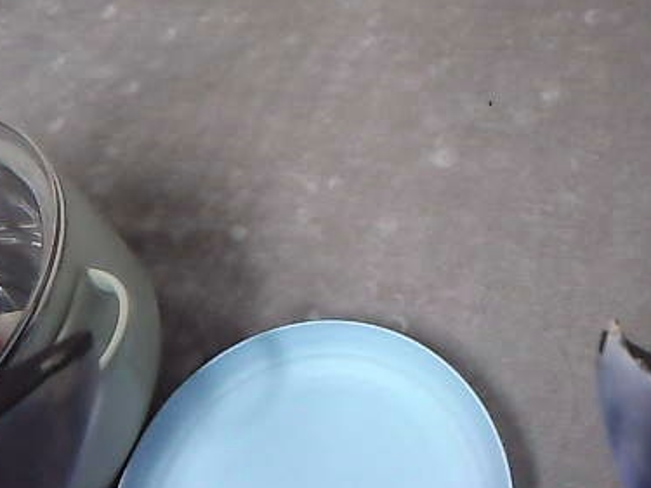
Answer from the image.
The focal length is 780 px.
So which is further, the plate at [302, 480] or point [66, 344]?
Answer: The plate at [302, 480], it's more distant.
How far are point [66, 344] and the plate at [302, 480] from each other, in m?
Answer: It's about 0.313 meters.
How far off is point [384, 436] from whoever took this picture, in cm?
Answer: Around 41.5 centimeters.
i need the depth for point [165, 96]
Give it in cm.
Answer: Roughly 61.9 centimeters from the viewpoint.
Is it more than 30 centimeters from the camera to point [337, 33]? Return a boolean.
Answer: true
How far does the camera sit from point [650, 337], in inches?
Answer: That's 16.3 inches.
